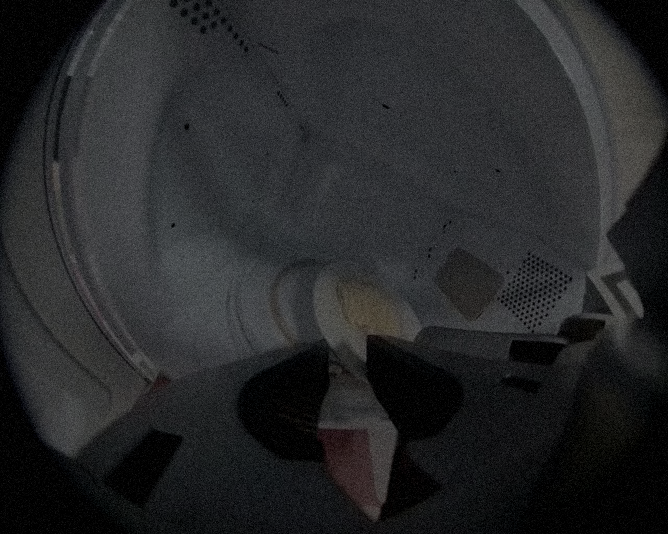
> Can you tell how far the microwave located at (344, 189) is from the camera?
around 247 millimeters
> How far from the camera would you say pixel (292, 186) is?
around 235 millimeters
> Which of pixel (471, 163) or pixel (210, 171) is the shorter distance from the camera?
pixel (210, 171)
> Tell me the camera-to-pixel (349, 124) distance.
around 147 millimeters
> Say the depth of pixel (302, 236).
around 276 millimeters
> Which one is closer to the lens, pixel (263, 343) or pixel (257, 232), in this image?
pixel (263, 343)
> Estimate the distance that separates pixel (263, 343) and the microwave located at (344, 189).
around 241 millimeters
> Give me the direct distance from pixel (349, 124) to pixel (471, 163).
around 139 millimeters
